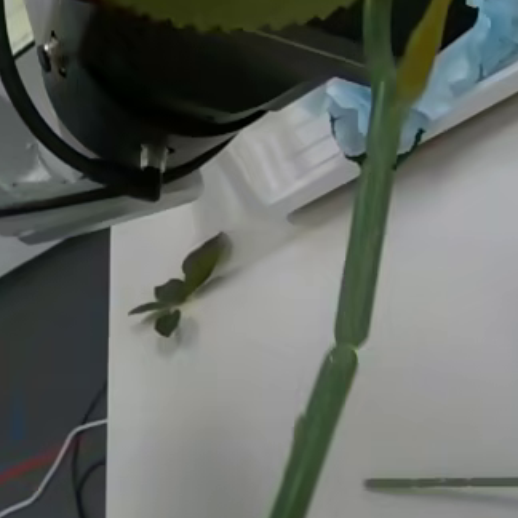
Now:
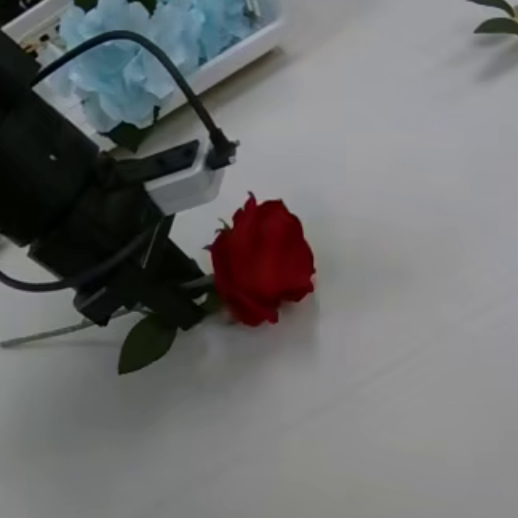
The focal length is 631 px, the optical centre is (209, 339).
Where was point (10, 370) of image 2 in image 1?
[236, 434]
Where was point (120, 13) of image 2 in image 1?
hidden
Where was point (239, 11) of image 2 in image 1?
out of view
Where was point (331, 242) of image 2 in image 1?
out of view
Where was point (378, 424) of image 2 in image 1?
out of view
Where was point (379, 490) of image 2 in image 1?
out of view
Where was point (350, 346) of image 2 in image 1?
out of view
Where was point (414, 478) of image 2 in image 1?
out of view
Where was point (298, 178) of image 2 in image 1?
out of view
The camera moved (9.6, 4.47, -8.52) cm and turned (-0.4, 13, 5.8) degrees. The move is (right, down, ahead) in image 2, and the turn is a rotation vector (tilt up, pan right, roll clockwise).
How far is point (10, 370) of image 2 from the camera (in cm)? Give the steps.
In image 1: (236, 434)
Lens distortion: small
Corrected for the turn = (236, 434) rotated by (0.4, -13, -5.8) degrees = (101, 435)
Disparity in x = 101 - 10 = 91 px
Pixels from centre = 101 - 209 = -108 px
Depth = (focal length × move right - pixels from centre × move ahead) / disparity = (631 × 9.6 - (-108) × (-8.52)) / 91 = (6057.6 - 920.16) / 91 = 5137.44 / 91 = 56.5 cm
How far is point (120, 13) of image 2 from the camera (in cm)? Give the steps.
In image 1: hidden, so can't triangulate
Depth by eye ≈ 60.5 cm
